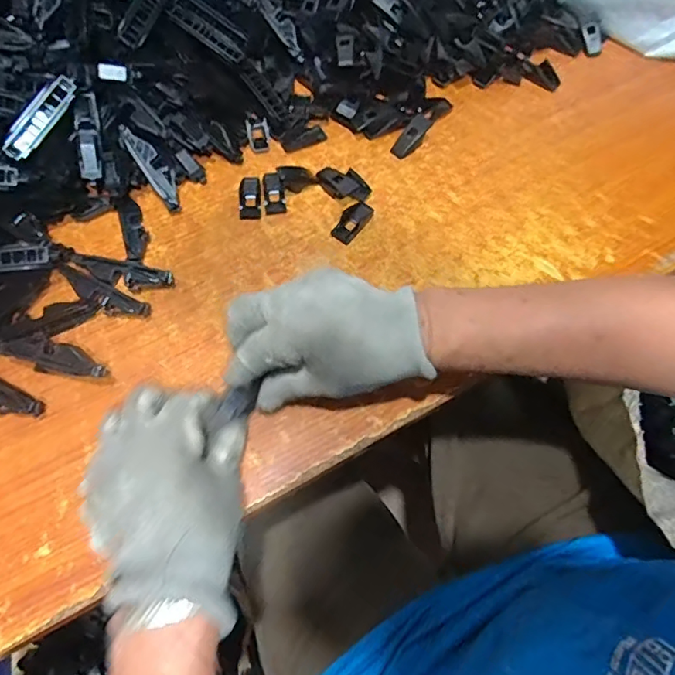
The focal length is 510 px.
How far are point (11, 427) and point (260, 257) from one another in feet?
0.728

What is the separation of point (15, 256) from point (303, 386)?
0.238m

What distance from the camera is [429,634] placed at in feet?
1.242

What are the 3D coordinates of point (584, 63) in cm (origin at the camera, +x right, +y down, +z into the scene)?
(25.2, -28.0, 52.8)

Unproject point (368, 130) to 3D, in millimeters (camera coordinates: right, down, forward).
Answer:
(28, -194, 475)

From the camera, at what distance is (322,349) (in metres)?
0.307

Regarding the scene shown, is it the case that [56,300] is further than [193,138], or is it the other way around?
[193,138]

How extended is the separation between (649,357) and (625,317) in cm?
2.6

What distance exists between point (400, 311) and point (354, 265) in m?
0.117

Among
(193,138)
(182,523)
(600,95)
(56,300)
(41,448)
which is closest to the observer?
(182,523)

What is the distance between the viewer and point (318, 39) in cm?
46.7

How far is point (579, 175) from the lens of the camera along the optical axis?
469 mm

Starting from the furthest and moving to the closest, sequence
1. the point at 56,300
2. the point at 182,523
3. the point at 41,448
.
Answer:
1. the point at 56,300
2. the point at 41,448
3. the point at 182,523

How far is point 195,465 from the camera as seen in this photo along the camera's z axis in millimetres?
286

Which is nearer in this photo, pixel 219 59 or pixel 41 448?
pixel 41 448

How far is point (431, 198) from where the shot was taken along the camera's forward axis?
0.451 m

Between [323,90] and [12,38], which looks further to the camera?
[323,90]

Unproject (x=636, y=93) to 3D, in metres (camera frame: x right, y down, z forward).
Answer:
(0.302, -0.247, 0.527)

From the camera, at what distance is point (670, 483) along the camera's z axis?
40.9 cm

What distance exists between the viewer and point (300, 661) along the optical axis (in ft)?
1.304

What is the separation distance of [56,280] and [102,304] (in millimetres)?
52

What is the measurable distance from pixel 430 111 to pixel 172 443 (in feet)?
1.253

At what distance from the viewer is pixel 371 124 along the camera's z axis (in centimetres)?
46.8
